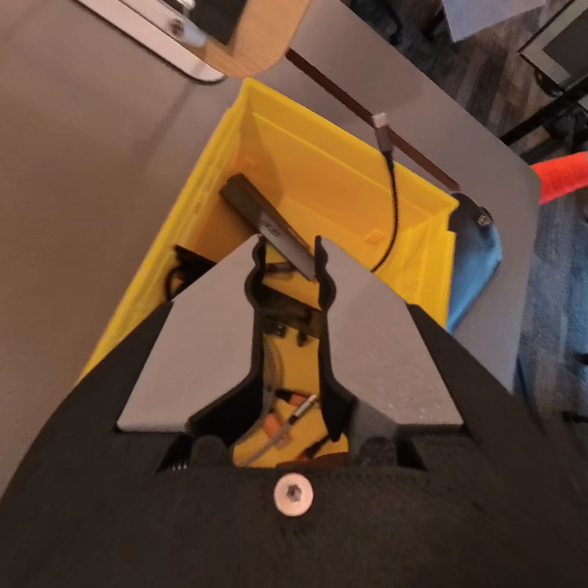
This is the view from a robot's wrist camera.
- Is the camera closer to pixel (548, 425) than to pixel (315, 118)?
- No.
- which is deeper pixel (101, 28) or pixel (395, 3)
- Pixel (395, 3).
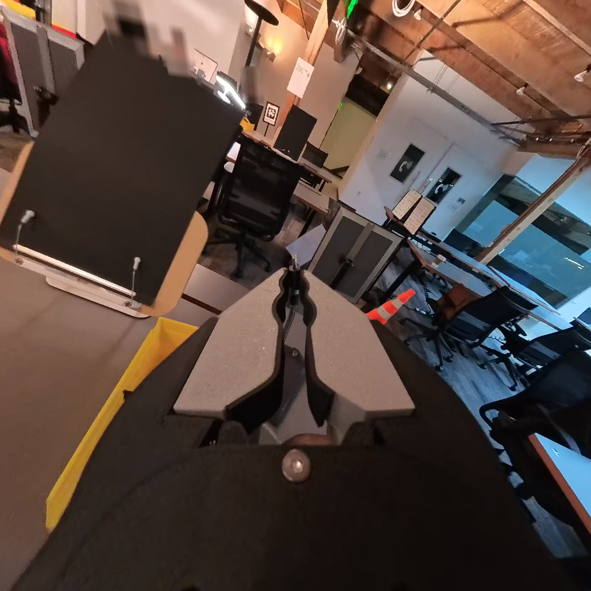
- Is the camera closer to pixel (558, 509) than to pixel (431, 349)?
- Yes.
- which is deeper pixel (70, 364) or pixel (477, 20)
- Pixel (477, 20).
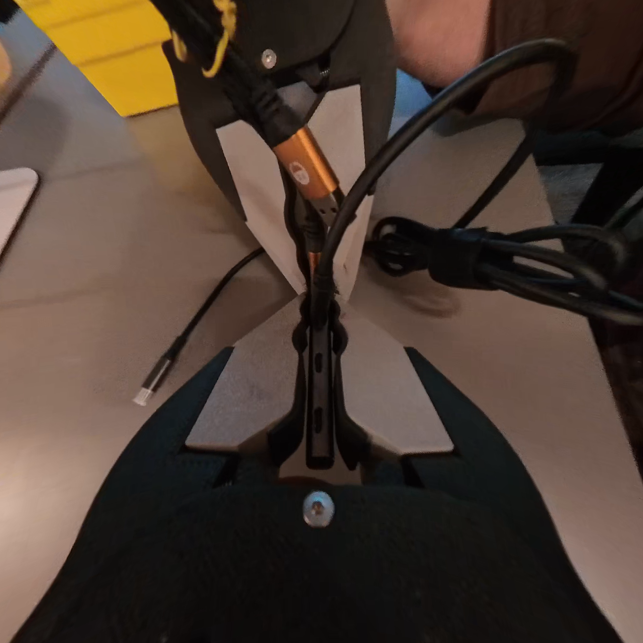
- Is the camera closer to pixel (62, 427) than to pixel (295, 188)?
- No.
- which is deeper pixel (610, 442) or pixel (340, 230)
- Pixel (610, 442).
